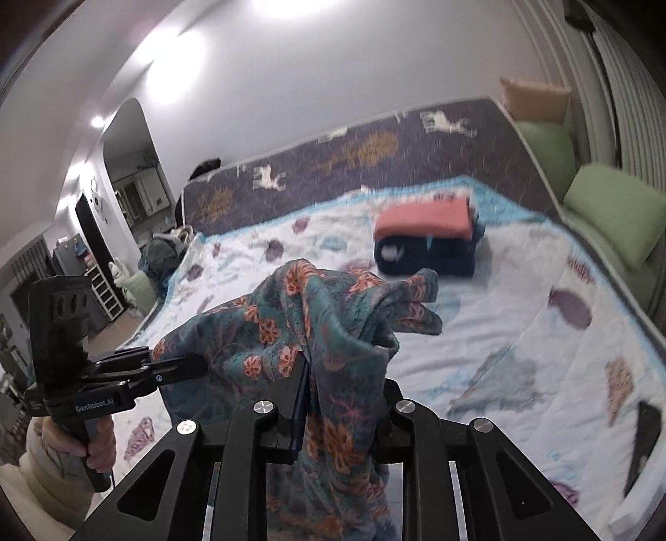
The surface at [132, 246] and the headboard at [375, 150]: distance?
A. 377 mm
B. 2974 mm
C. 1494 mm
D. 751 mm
B

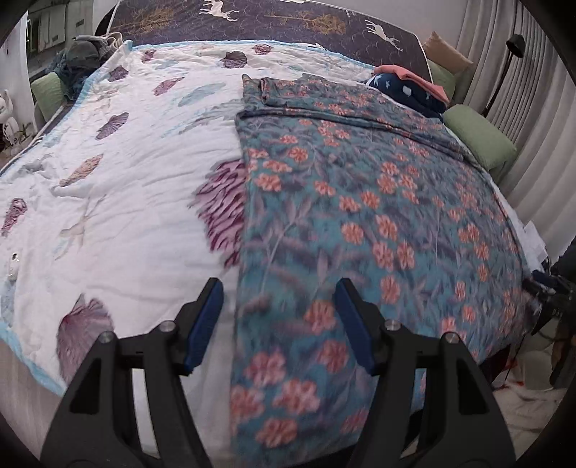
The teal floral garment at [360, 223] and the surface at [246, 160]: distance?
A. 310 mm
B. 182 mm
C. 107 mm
C

